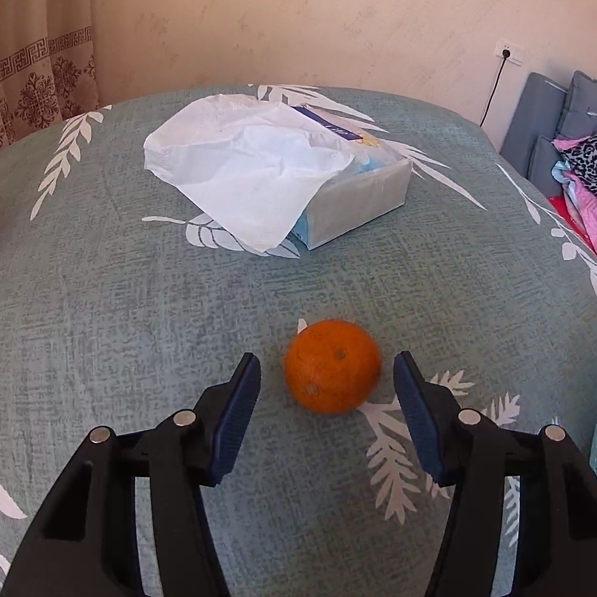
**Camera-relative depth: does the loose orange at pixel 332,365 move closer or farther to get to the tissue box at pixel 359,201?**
farther

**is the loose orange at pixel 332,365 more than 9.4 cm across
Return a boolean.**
false

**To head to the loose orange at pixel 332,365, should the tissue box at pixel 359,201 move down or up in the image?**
down

